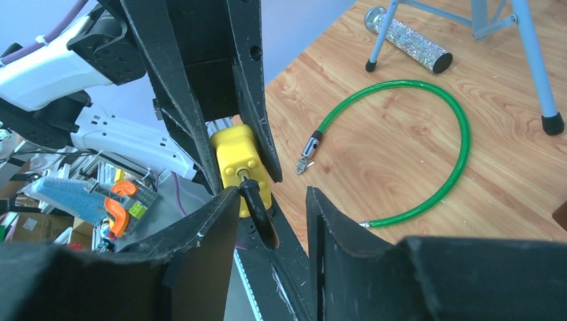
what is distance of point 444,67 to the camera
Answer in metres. 0.491 metres
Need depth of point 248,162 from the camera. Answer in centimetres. 15.7 centimetres
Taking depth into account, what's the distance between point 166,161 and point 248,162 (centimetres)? 37.0 centimetres
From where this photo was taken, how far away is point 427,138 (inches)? 17.9 inches
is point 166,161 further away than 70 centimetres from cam no
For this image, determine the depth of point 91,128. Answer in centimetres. 43.7 centimetres
